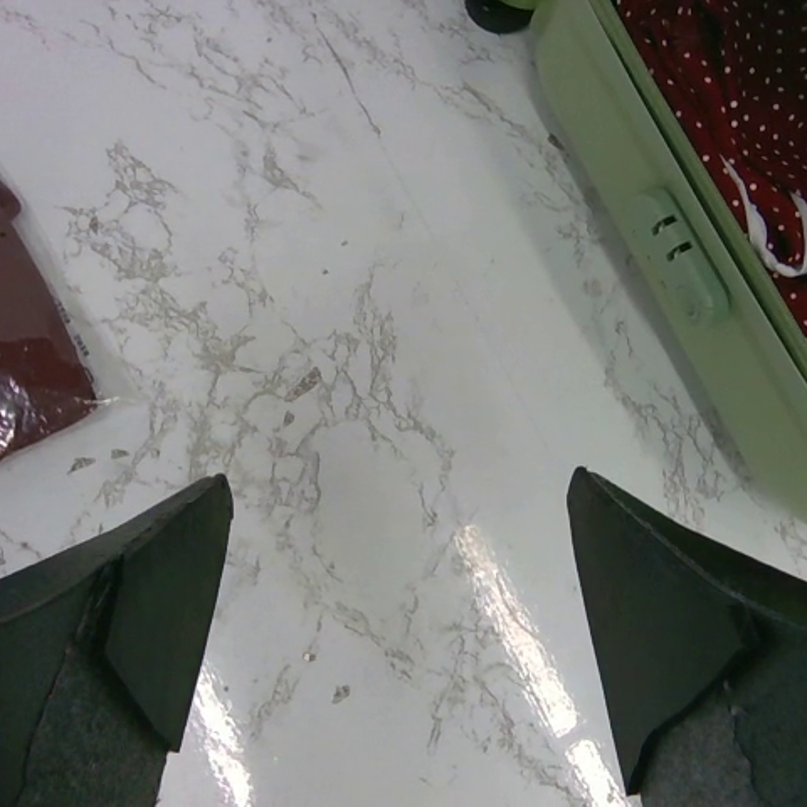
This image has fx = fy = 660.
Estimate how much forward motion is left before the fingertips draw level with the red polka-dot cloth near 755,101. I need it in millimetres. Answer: I'd say 266mm.
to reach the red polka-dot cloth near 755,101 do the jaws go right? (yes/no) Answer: yes
